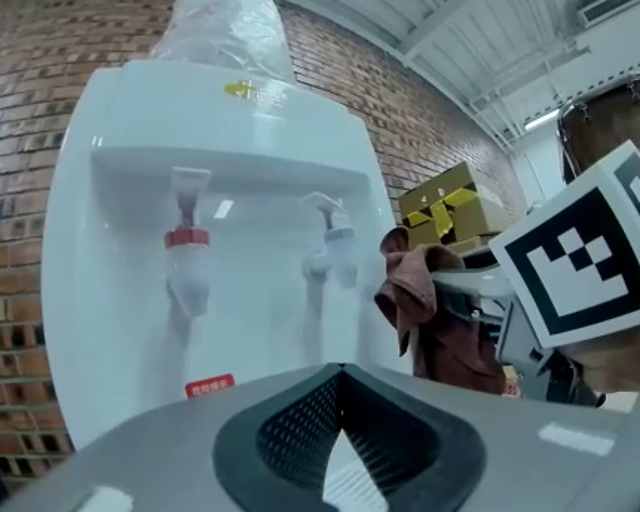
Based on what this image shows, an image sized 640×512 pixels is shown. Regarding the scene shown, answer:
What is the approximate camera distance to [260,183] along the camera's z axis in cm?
19.4

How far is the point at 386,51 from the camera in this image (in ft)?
4.855

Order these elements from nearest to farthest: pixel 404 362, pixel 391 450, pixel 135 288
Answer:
pixel 391 450 → pixel 135 288 → pixel 404 362

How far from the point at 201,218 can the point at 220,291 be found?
2.29 inches

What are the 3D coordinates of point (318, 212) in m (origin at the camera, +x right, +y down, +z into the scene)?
(-0.002, -0.043, 0.223)

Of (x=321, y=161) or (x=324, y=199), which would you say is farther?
(x=321, y=161)

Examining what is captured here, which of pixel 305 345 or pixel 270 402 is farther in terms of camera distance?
pixel 305 345

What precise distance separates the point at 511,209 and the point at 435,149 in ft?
6.323

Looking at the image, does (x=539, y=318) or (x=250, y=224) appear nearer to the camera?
(x=539, y=318)

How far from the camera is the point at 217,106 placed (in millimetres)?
153

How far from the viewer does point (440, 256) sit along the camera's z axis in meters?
0.194

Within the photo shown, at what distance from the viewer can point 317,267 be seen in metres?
0.203

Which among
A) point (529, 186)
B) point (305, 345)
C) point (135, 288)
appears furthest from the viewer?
point (529, 186)

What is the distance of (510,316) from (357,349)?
13.9 centimetres

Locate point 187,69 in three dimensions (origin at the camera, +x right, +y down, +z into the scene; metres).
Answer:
(-0.117, -0.161, 0.146)

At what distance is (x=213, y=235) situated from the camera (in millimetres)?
167

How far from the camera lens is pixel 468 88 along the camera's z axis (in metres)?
2.121

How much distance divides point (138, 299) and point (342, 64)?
145.7cm

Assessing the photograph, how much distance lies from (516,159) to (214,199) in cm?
492.4

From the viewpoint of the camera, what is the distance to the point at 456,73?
192.0cm

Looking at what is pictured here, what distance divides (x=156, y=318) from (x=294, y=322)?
0.104 meters

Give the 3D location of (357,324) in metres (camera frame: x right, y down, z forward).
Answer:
(0.036, 0.067, 0.213)

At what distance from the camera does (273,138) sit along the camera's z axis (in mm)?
174
